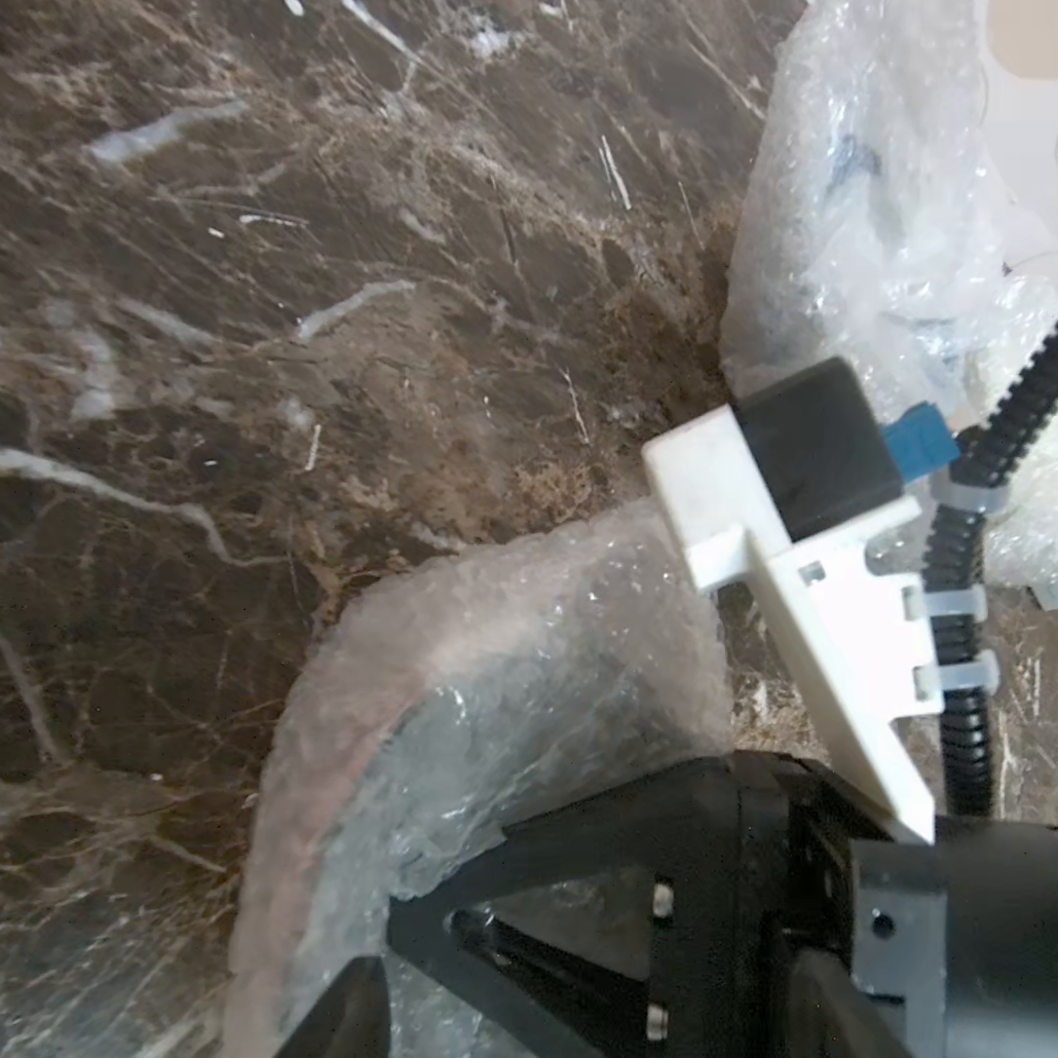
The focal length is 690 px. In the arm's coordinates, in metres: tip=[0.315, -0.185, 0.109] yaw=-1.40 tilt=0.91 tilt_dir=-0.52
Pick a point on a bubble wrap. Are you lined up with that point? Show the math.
Bubble wrap: at (871, 277)
Going straight down, the gripper lands at: (396, 915)
Offset right in the image ≈ 0.140 m
Offset up in the image ≈ 0.174 m
Image right, in the arm's axes = (cos(yaw), sin(yaw)) = (cos(-1.40), sin(-1.40)) = (0.170, -0.985)
Image up, in the arm's axes = (-sin(yaw), cos(yaw)) = (0.985, 0.170)
Move = offset right × image right + offset up × image up = 0.140 × (0.170, -0.985) + 0.174 × (0.985, 0.170) = (0.195, -0.108) m
New position = tip + move = (0.315, -0.185) + (0.195, -0.108) = (0.510, -0.293) m
Distance to move = √(0.195² + (-0.108)²) = 0.223 m
Lined up (within 0.02 m)? 0.223 ≥ 0.02, so no
